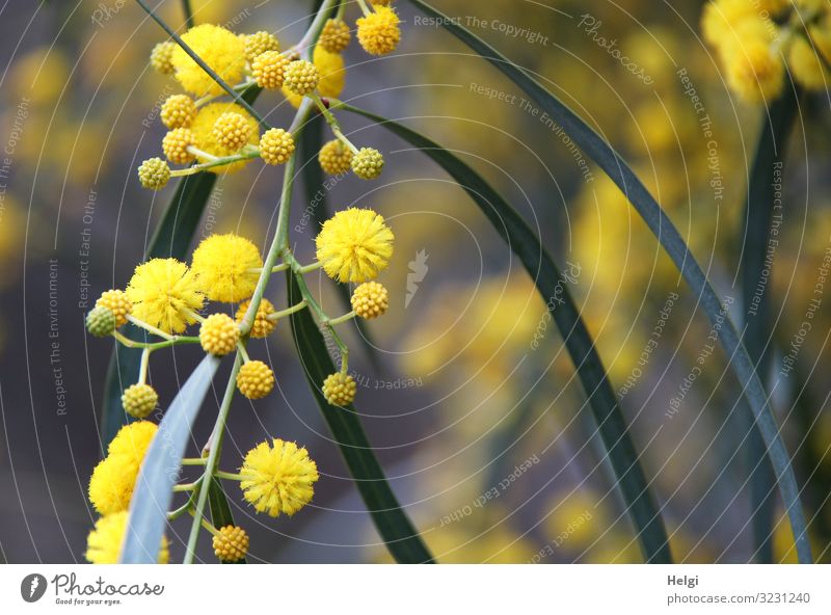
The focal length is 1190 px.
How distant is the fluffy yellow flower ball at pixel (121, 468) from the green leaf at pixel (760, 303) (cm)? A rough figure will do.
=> I get 12 cm.
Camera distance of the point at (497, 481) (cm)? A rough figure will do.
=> Roughly 23 cm from the viewpoint.
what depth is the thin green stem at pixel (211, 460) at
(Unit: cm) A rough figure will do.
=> Approximately 16 cm.
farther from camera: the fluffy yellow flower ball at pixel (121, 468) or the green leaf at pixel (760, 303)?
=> That would be the green leaf.
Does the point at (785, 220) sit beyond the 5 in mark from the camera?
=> Yes
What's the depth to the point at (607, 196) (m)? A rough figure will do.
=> Estimated at 0.22 m.
